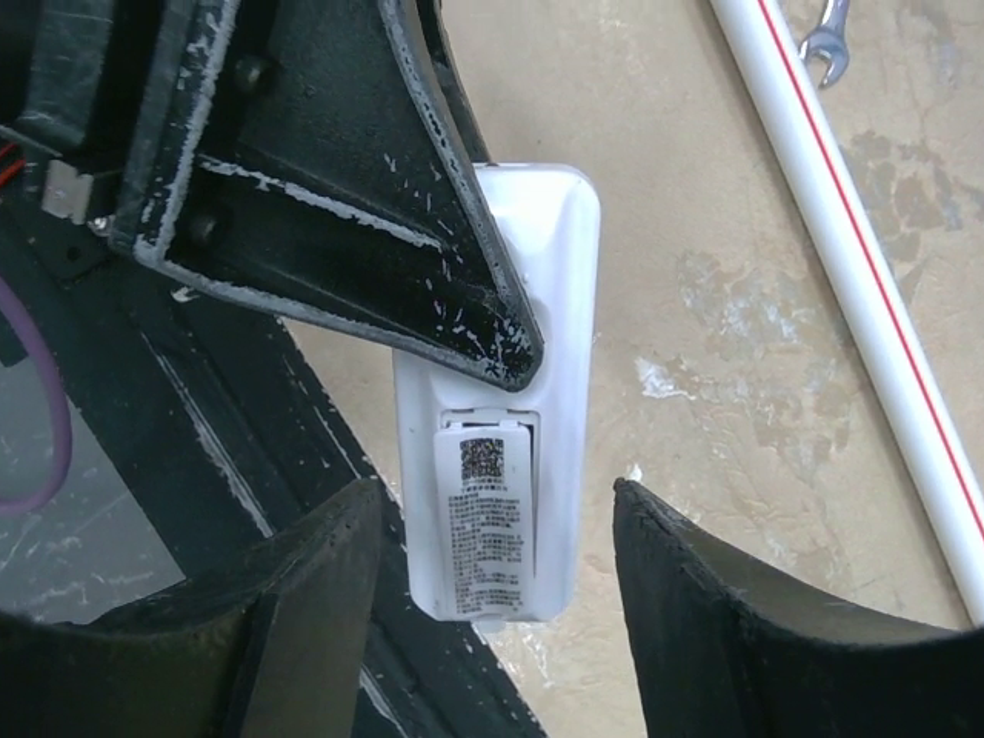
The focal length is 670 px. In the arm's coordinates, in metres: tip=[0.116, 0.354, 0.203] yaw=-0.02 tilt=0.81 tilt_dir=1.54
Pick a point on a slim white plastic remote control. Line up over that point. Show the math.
Slim white plastic remote control: pixel (560, 308)
Going straight down, the gripper lands at: (497, 491)
Error right in the image ~ 0.013 m
Error up in the image ~ 0.041 m
Image right, in the arm's axes = (cos(yaw), sin(yaw)) = (cos(-0.02), sin(-0.02)) = (1.000, -0.020)
Image up, in the arm's axes = (-sin(yaw), cos(yaw)) = (0.020, 1.000)
Move = error right * image right + error up * image up = 0.013 * (1.000, -0.020) + 0.041 * (0.020, 1.000) = (0.014, 0.041) m
Target = tip + move = (0.116, 0.354) + (0.014, 0.041) = (0.130, 0.395) m
Length of the move = sqrt(0.014**2 + 0.041**2) = 0.043 m
Lined up to begin with (within 0.02 m)? 0.043 >= 0.02, so no
